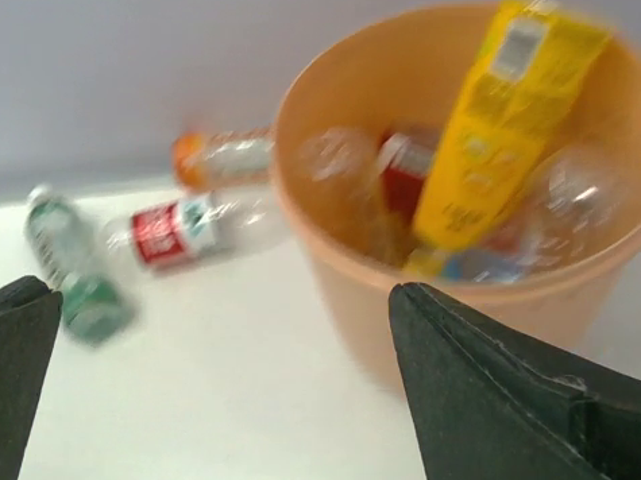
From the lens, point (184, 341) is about 583 mm away.
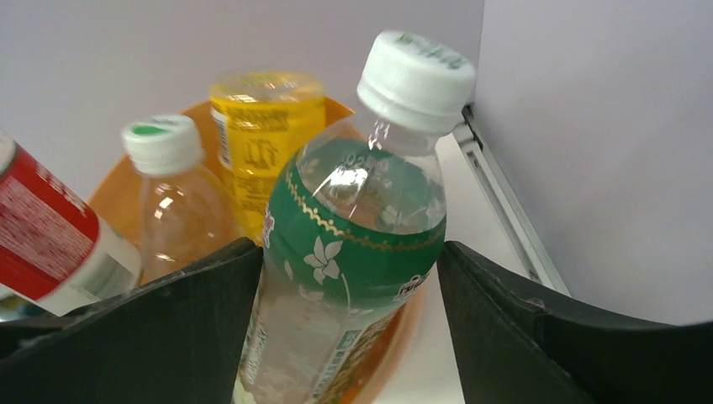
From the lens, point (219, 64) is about 352 mm away.
